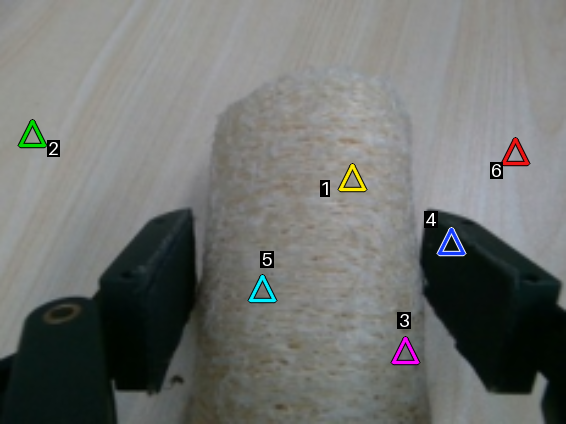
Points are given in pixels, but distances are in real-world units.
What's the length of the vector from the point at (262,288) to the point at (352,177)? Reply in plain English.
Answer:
The point at (352,177) lies at a distance from the point at (262,288) of about 27 millimetres.
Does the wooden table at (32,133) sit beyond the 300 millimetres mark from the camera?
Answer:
No
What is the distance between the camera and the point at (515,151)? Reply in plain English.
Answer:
The point at (515,151) lies at roughly 130 millimetres from the camera.
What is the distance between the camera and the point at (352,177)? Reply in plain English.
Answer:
The camera sees the point at (352,177) at a depth of 73 millimetres.
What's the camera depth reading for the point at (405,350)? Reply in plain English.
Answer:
The point at (405,350) is at a depth of 68 millimetres.
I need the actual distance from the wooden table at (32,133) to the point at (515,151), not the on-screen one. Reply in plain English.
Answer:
The estimated distance from the point at (515,151) to the wooden table at (32,133) is 164 millimetres.
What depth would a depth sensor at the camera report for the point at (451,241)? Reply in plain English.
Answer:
In this image, the depth of the point at (451,241) is roughly 82 millimetres.
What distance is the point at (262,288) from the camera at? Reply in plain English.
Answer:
The point at (262,288) sits 67 millimetres from the camera.
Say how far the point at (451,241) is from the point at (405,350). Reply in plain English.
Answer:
The real-world distance between the point at (451,241) and the point at (405,350) is approximately 27 millimetres.
